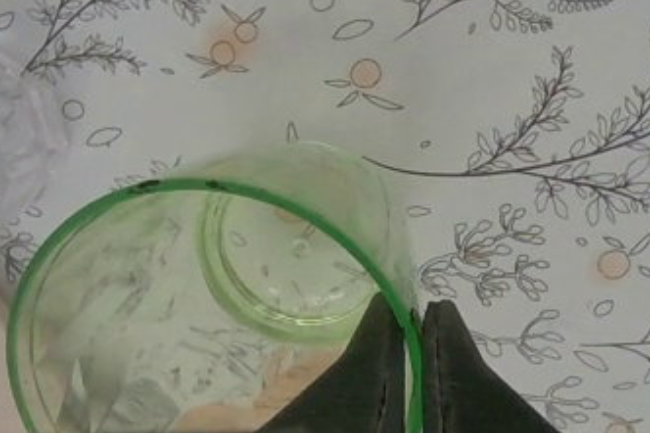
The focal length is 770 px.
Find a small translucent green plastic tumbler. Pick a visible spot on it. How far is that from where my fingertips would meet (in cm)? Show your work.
Where the fingertips would meet: at (419, 313), depth ≈ 14.9 cm
Small translucent green plastic tumbler: at (196, 294), depth ≈ 17.5 cm
Forward = object depth - fingertip depth = 17.5 - 14.9 = 2.6 cm
Right of the fingertips ≈ -5.1 cm
Down from the fingertips ≈ -0.1 cm
Total distance = √(forward² + right² + down²) = √(2.6² + (-5.1)² + (-0.1)²) = 5.7 cm
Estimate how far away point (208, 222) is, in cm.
18.9
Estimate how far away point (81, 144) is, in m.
0.22
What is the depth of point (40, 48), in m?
0.22
